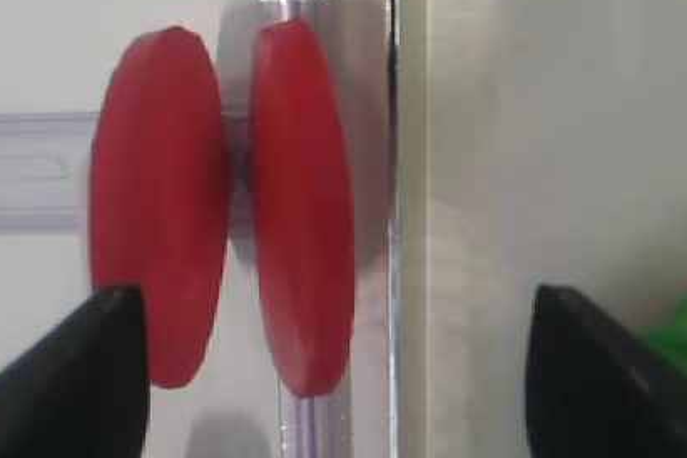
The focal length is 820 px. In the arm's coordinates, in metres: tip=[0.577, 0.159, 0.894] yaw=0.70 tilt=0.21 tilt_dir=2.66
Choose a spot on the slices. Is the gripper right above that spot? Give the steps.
Slices: at (303, 203)
Spot straight below the gripper: (347, 249)
Gap right in the image ≈ -0.008 m
Gap up in the image ≈ 0.008 m
Image right, in the arm's axes = (cos(yaw), sin(yaw)) = (cos(0.70), sin(0.70)) = (0.765, 0.644)
Image up, in the arm's axes = (-sin(yaw), cos(yaw)) = (-0.644, 0.765)
Move = gap right · image right + gap up · image up = -0.008 · (0.765, 0.644) + 0.008 · (-0.644, 0.765) = (-0.011, 0.001) m
Goal = tip + move = (0.577, 0.159) + (-0.011, 0.001) = (0.566, 0.160) m
Distance to move = √((-0.011)² + 0.001²) = 0.011 m
Lined up (within 0.02 m)? 0.011 < 0.02, so yes
